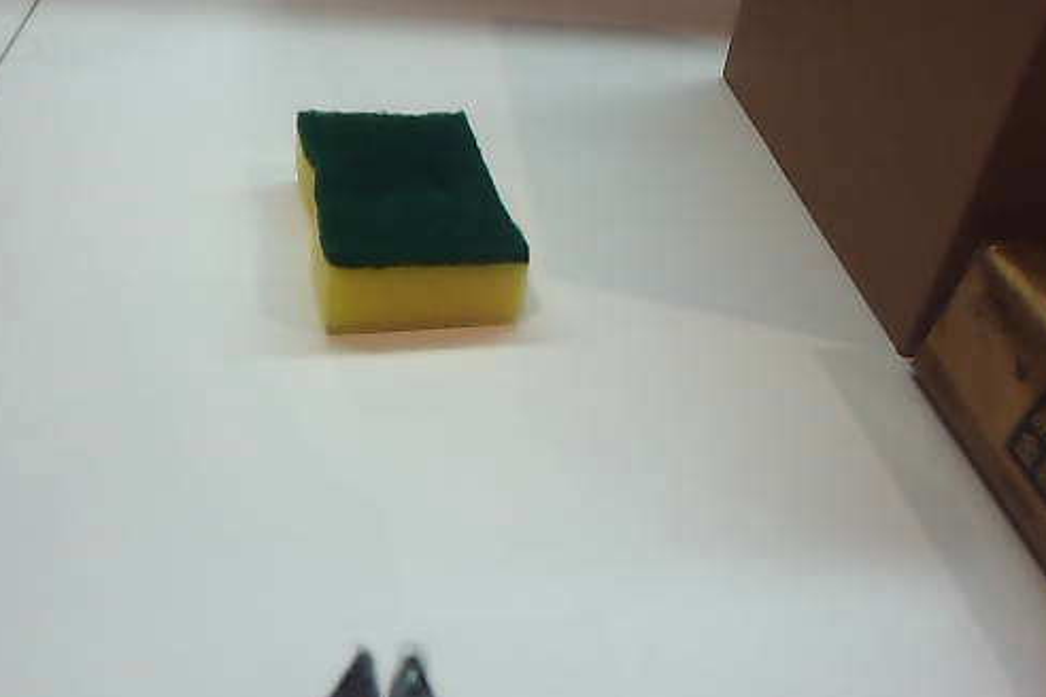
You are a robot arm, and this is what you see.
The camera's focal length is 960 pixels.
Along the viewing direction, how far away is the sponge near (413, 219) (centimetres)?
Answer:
about 33.3 centimetres
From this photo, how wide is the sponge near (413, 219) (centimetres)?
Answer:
about 7.0 centimetres
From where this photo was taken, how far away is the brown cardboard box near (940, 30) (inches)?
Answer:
about 12.8 inches
